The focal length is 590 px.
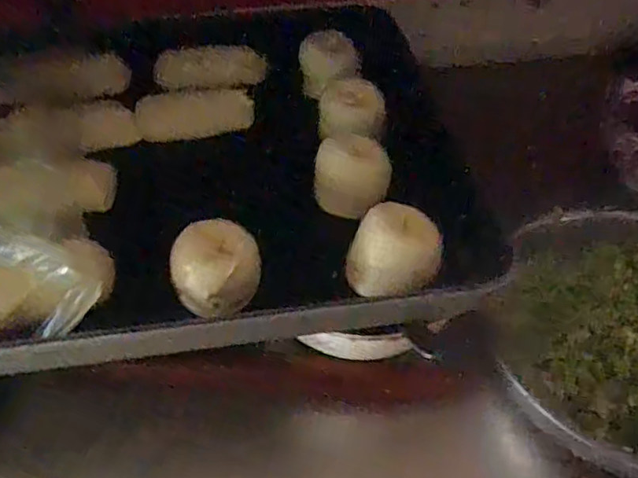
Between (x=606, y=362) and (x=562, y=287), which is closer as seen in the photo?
(x=606, y=362)

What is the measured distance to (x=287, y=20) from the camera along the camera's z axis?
0.66 meters

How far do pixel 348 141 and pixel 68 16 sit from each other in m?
0.27

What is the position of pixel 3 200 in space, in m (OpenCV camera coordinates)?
(-0.243, -0.030, 0.455)

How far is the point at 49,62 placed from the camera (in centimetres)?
51.5

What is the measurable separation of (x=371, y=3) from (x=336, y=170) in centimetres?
34.4

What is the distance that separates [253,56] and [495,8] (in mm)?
315

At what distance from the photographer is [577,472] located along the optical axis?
17.62 inches

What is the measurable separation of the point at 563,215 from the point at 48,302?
41.4cm

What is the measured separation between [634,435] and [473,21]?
51.5cm

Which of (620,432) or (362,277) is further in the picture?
(620,432)

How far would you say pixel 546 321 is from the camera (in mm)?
517

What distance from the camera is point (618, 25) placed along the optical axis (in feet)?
2.38

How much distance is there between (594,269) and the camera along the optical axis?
0.52 meters

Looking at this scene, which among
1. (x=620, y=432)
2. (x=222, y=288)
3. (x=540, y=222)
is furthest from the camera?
(x=540, y=222)

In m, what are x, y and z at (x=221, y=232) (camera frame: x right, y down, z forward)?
(-0.061, -0.004, 0.372)

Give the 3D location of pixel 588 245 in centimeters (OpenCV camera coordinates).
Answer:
(23.3, 0.6, 51.8)

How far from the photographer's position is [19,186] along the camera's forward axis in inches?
18.22

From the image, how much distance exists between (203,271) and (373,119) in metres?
0.20

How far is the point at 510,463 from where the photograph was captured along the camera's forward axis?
46.8 cm

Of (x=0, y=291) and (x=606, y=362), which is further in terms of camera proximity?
(x=606, y=362)

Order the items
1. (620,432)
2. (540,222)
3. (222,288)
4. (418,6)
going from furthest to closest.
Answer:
1. (418,6)
2. (540,222)
3. (620,432)
4. (222,288)

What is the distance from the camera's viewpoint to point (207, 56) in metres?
0.62
